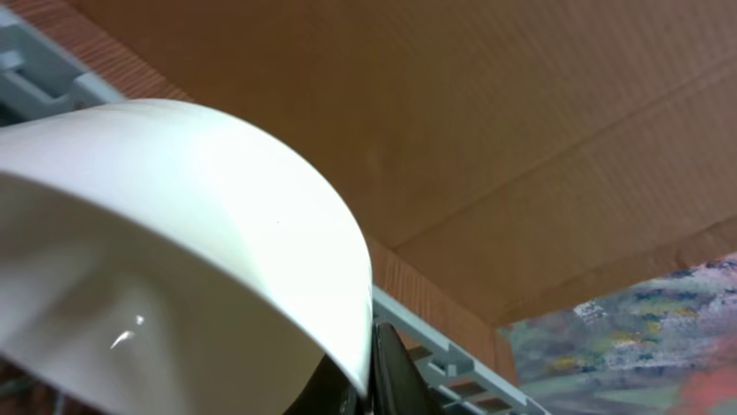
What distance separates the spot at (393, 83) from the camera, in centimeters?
31.3 centimeters
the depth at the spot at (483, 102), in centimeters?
31.2 centimeters
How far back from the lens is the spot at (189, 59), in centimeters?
32.6 centimeters
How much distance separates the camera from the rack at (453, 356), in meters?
0.257 meters
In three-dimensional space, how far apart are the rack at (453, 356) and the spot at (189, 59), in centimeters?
32.4 centimeters
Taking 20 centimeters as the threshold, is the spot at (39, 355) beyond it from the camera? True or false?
False
